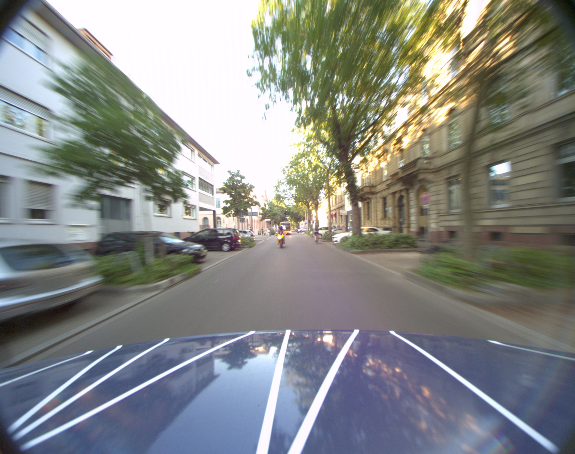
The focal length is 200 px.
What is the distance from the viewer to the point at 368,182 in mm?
25926

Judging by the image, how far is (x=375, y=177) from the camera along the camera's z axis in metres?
22.6

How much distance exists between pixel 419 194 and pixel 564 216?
8363mm

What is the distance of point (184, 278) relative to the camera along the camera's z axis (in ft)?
21.1

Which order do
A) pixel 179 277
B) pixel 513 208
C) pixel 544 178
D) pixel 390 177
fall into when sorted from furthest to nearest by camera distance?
pixel 390 177 > pixel 513 208 > pixel 544 178 > pixel 179 277

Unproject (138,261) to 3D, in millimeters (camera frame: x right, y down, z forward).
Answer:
(-4720, 1007, 6349)

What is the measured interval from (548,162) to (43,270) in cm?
1477

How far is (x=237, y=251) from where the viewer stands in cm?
1448

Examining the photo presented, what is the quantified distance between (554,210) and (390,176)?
1177 centimetres

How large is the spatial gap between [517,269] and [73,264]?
9.19m

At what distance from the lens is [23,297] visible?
117 inches

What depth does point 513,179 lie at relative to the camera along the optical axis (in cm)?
865

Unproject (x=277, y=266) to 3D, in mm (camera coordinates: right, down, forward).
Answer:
(-474, 1582, 8505)

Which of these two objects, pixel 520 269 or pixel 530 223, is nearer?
pixel 520 269

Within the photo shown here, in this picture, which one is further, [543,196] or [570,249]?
[543,196]

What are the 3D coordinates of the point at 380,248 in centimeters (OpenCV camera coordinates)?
(499, 102, 1098)

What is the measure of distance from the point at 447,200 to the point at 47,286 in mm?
16701

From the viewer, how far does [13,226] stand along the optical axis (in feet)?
24.3

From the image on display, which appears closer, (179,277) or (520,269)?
(520,269)

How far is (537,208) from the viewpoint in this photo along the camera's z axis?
790cm

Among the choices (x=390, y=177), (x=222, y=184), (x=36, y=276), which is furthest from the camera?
(x=390, y=177)

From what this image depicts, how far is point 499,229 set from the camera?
9327 millimetres

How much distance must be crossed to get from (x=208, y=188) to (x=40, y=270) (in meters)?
23.9
